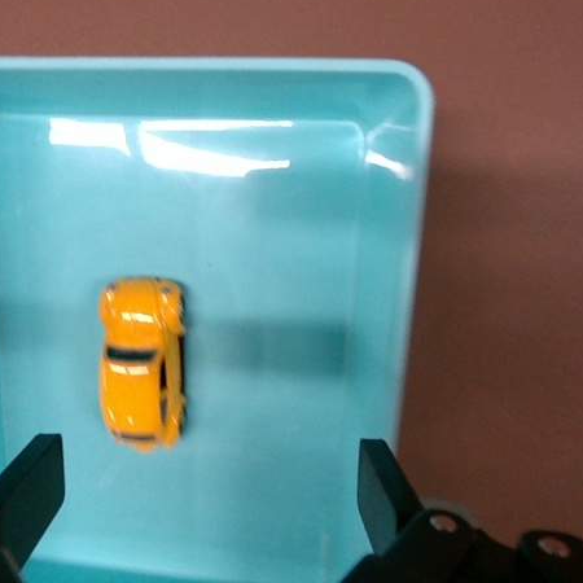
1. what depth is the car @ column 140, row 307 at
around 27.8 cm
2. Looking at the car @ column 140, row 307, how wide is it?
around 4.7 cm
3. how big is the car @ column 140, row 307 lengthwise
around 10.2 cm
